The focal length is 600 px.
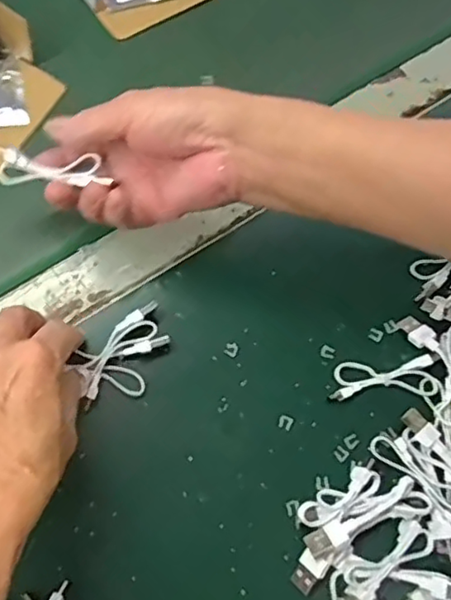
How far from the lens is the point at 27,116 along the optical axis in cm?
42.5

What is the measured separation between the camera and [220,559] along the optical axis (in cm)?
35.8

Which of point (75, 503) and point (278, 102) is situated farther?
point (75, 503)

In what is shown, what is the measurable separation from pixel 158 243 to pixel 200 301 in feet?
0.165

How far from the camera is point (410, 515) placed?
0.369 metres

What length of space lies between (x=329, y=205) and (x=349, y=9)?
0.450 metres

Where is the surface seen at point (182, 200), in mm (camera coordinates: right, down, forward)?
(-24, -55, 328)

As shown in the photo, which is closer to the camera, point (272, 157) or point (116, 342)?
point (272, 157)

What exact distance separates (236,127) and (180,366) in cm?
15.6

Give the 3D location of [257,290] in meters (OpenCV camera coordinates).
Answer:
(0.020, -0.007, 0.406)

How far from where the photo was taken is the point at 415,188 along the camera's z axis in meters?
0.297

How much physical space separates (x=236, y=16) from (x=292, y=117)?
1.470 feet

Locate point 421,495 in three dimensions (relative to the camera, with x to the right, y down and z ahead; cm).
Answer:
(11.3, 11.3, 37.6)

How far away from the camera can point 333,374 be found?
39.5cm

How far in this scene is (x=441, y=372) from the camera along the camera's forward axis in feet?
1.295

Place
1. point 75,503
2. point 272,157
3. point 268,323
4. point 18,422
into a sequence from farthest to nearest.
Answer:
point 268,323, point 75,503, point 272,157, point 18,422

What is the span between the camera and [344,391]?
1.270 ft

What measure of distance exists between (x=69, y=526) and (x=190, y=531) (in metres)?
0.069

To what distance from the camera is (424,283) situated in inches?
16.47

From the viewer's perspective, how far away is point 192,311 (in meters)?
0.394

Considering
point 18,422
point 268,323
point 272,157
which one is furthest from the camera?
point 268,323

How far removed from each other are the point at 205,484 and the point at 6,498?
141 millimetres

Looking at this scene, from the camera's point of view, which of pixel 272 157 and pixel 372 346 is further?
pixel 372 346
